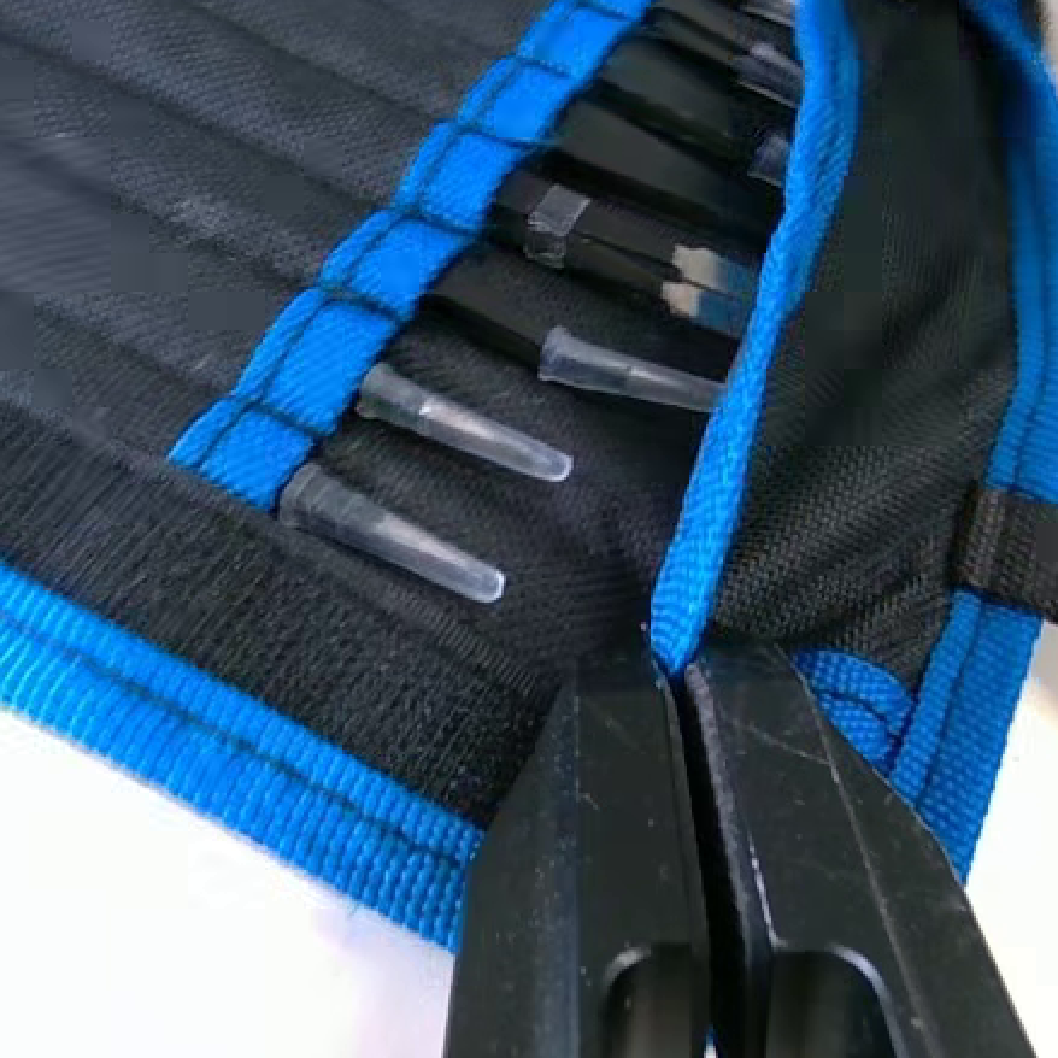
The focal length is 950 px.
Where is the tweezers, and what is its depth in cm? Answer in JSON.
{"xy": [524, 442], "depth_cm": 10.6}
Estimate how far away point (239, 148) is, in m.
0.114
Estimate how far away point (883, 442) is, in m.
0.110
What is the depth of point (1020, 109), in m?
0.145
